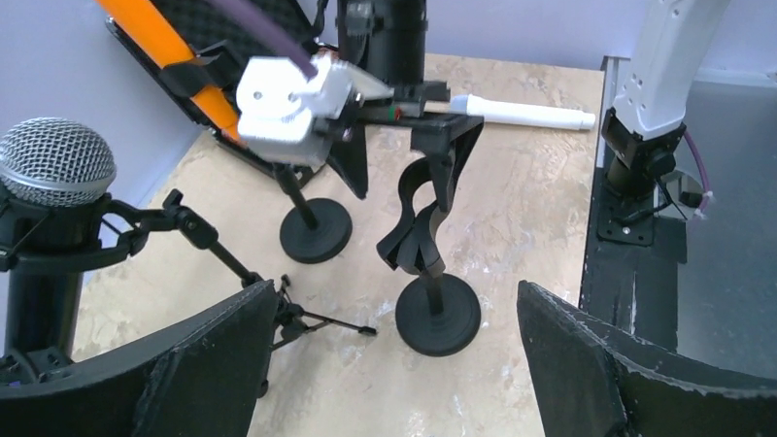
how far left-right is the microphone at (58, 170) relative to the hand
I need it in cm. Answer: left 18.3
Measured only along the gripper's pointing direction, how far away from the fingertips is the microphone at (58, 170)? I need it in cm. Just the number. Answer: 8.7
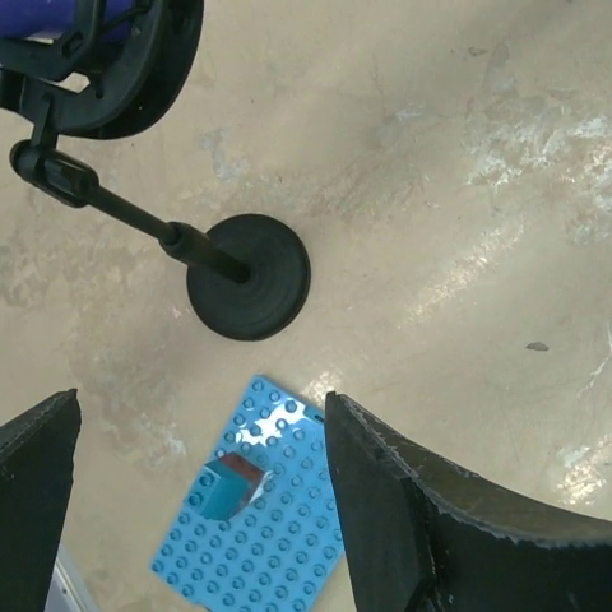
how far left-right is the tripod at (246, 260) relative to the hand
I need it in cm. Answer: right 2.3
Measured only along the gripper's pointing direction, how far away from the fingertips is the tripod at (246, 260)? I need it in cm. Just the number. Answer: 26.1
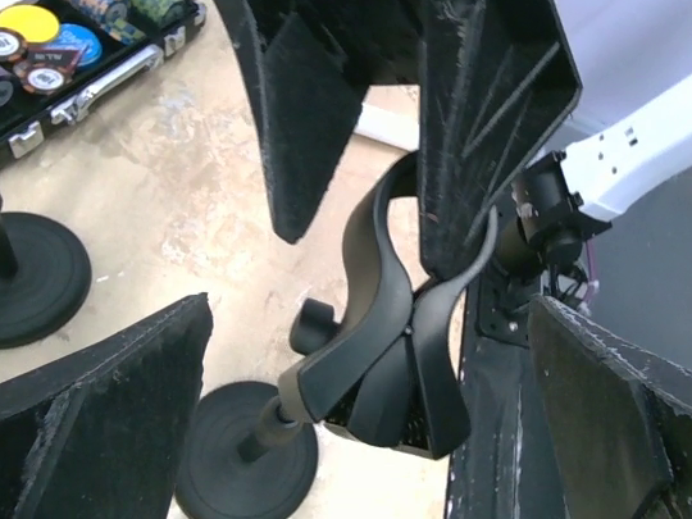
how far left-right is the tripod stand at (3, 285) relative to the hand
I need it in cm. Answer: left 28.5
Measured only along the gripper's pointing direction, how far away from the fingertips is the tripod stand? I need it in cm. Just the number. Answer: 15.1
